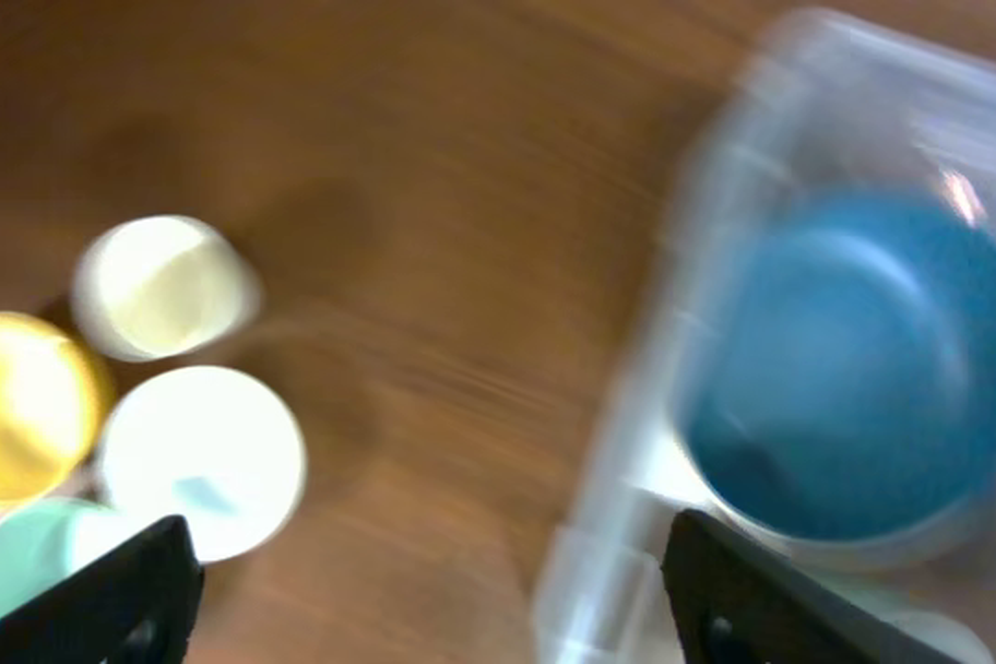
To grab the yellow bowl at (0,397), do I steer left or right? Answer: Left.
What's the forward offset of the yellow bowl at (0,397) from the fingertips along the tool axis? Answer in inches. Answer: Roughly 11 in.
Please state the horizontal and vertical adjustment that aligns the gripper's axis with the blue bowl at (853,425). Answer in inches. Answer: Right: 11 in; down: 6 in.
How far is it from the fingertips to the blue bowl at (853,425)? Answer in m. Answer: Roughly 0.39 m.
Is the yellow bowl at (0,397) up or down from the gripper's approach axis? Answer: Down.
